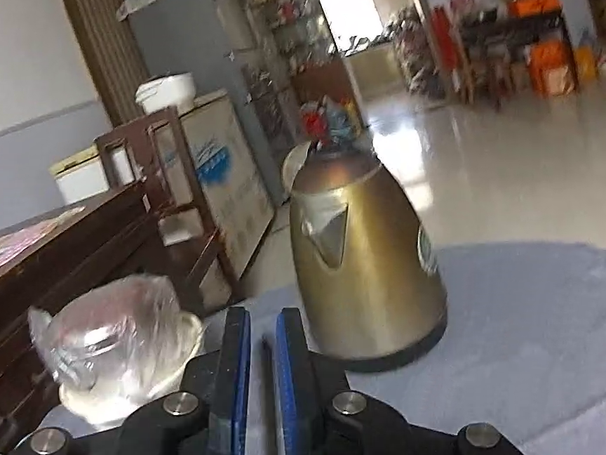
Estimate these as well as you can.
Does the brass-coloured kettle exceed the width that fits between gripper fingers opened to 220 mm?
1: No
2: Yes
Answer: 1
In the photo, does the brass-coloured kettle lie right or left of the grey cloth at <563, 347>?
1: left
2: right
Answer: 1
